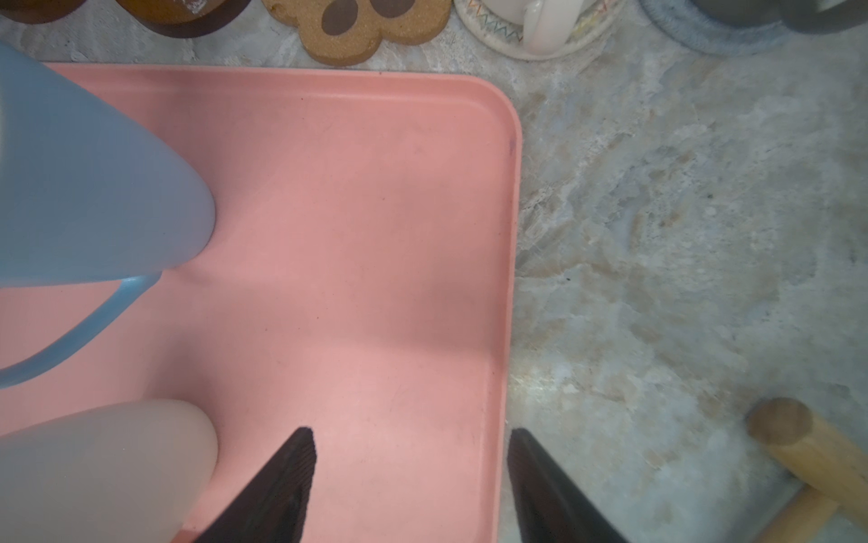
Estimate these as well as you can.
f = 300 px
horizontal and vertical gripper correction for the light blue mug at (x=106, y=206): 12.4 centimeters left, then 5.5 centimeters up.
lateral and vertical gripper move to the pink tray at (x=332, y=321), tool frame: 5.1 centimeters left, then 2.0 centimeters down.
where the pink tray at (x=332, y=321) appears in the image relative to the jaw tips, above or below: Above.
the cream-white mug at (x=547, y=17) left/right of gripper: Right.
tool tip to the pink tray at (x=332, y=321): 10.6 centimeters.
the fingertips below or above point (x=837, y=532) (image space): Above.
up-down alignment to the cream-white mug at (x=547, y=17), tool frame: 12.0 centimeters up.
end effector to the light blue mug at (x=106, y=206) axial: 5.6 centimeters.
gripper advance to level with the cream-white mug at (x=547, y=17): 9.7 centimeters.
